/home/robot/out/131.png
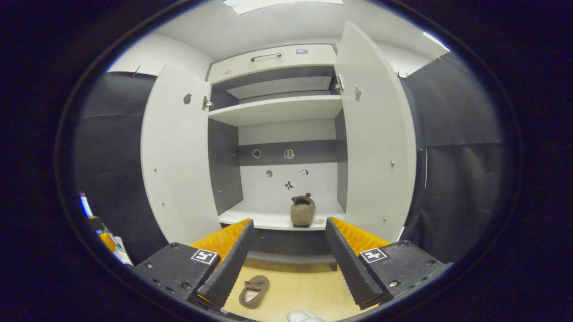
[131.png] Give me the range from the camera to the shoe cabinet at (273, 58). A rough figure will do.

38 cm

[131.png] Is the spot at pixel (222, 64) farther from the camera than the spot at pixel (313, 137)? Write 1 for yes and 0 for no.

0

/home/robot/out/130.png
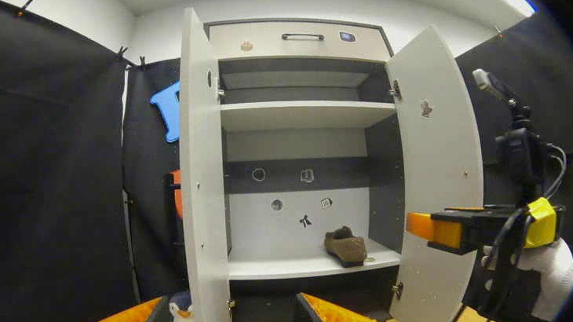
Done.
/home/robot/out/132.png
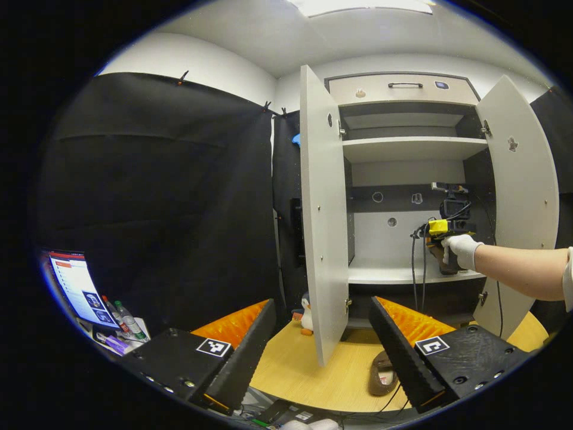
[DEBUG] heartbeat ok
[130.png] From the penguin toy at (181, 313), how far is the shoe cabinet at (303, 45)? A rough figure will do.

98 cm

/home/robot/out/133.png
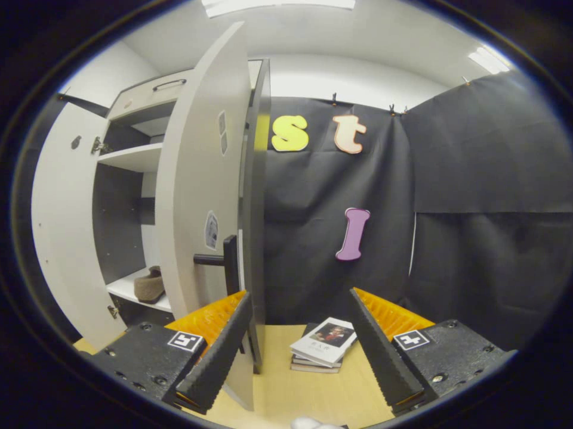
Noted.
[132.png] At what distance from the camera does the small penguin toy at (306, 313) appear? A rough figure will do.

75 cm

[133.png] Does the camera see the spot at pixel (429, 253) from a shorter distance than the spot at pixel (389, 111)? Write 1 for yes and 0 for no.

1

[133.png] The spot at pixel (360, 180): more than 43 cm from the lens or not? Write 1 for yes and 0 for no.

1

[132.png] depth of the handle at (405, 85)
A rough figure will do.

39 cm

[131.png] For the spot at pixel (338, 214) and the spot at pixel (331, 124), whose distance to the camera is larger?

The spot at pixel (331, 124)

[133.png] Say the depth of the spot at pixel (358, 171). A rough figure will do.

92 cm

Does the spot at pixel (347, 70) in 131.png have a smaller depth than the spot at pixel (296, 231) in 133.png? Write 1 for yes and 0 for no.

1

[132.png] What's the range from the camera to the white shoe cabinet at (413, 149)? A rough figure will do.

46 cm

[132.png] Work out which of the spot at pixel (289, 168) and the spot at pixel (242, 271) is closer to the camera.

The spot at pixel (242, 271)

